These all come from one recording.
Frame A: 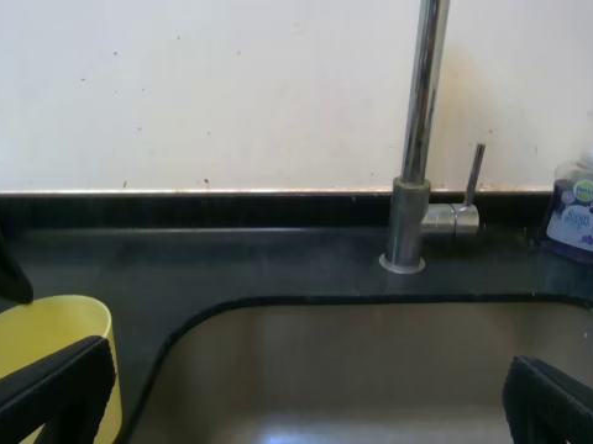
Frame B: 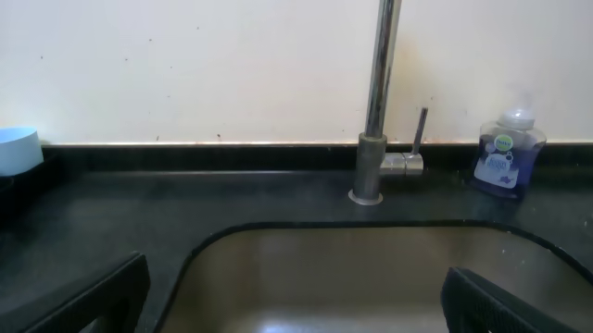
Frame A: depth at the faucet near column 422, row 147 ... 0.378 metres
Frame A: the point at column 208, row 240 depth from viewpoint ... 0.493 metres
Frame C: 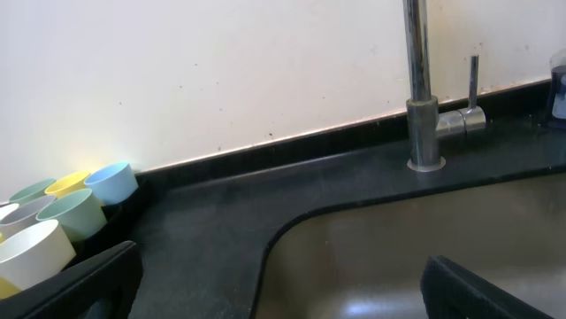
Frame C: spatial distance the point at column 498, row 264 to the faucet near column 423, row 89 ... 0.262 metres
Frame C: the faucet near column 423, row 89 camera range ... 0.356 metres
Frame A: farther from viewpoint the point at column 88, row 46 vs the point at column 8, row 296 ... The point at column 88, row 46
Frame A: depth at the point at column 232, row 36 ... 0.431 metres
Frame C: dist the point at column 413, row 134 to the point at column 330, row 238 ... 0.177 metres
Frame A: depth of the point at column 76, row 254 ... 0.467 metres
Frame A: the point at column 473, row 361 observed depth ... 0.415 metres
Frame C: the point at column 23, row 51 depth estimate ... 0.482 metres
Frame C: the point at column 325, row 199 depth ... 0.405 metres
